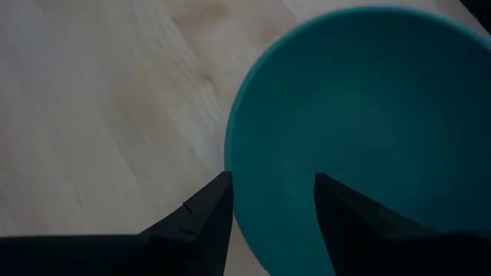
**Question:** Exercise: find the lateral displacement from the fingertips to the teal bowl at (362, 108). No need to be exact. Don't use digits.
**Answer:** six centimetres to the right

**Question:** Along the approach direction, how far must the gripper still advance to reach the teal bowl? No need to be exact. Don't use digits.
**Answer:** six centimetres

